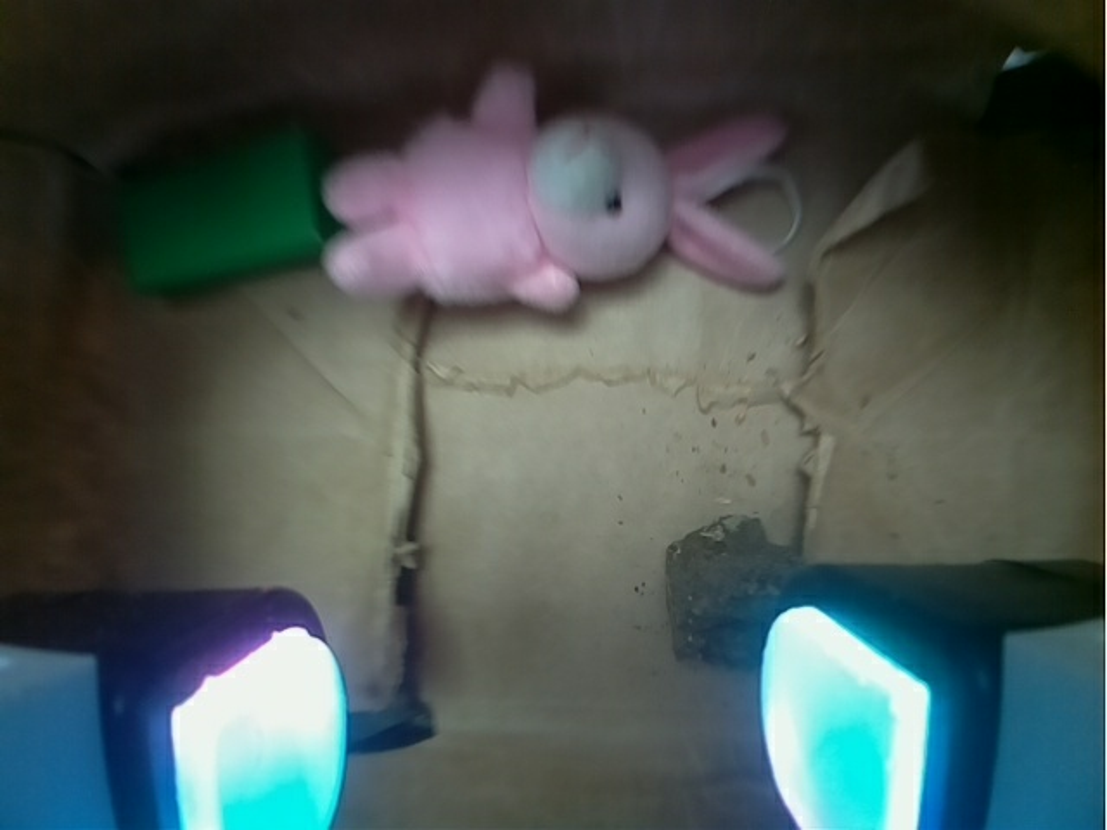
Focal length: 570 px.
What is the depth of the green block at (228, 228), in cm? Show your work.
Real size ~ 3.4 cm
Opposite edges: (211, 152), (239, 277)
Size in pixels = sqrt((239 - 211)**2 + (277 - 152)**2) = 128 px
Depth = focal length * real size / size in pixels = 570 * 3.4 / 128 = 15.1 cm
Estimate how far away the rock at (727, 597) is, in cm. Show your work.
Real size ~ 4.1 cm
Opposite edges: (718, 665), (740, 516)
Size in pixels = sqrt((740 - 718)**2 + (665 - 516)**2) = 151 px
Depth = focal length * real size / size in pixels = 570 * 4.1 / 151 = 15.5 cm
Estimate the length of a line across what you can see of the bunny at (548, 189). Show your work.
Real size ~ 9.3 cm
Opposite edges: (330, 172), (707, 202)
Size in pixels = sqrt((707 - 330)**2 + (202 - 172)**2) = 378 px
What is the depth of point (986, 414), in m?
0.14
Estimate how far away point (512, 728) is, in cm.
15.8
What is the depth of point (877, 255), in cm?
14.6
